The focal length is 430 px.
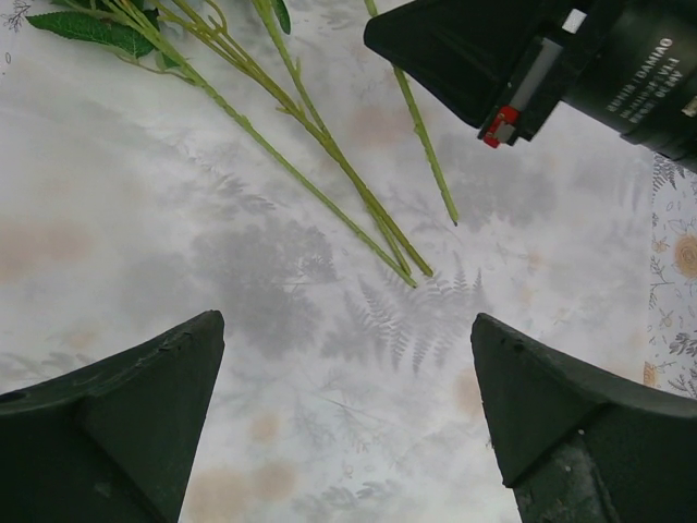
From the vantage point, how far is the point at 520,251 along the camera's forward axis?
38.3 cm

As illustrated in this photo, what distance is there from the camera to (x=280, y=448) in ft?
1.015

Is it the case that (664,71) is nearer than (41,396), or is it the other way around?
(41,396)

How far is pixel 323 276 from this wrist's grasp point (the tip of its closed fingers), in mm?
184

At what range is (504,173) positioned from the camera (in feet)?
1.269

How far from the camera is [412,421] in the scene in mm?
339

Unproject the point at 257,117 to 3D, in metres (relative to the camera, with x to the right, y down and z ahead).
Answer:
(-0.072, -0.116, 0.330)

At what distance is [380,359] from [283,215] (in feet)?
0.446

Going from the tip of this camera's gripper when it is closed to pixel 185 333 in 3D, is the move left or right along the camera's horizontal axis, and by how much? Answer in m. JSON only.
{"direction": "left", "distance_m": 0.043}

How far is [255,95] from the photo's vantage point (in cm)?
33.1

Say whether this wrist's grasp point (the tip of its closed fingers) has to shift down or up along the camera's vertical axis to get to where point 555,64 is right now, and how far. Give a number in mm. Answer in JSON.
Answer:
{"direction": "up", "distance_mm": 96}

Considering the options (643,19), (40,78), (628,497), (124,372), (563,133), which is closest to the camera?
(628,497)

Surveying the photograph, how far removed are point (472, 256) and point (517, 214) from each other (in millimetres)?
64

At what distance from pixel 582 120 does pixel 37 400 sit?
47.9 cm

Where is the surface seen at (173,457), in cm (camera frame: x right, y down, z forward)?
(-4.5, 4.9, 10.8)

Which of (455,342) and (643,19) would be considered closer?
(643,19)

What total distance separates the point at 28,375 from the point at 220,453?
135mm

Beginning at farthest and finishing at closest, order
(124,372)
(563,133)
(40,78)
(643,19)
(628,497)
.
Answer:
(563,133)
(40,78)
(643,19)
(124,372)
(628,497)

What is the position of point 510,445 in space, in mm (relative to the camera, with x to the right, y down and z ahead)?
(42, 48, 112)

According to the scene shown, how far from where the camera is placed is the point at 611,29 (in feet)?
0.499

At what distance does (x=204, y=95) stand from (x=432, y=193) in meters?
0.199

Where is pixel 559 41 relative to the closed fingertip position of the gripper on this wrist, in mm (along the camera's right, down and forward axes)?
(81, -104, 10)

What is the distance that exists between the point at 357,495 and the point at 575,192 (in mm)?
335

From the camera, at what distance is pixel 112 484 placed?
0.081 meters

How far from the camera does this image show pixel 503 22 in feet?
0.593

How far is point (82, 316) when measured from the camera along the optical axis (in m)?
0.283

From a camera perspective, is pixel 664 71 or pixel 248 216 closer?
pixel 664 71
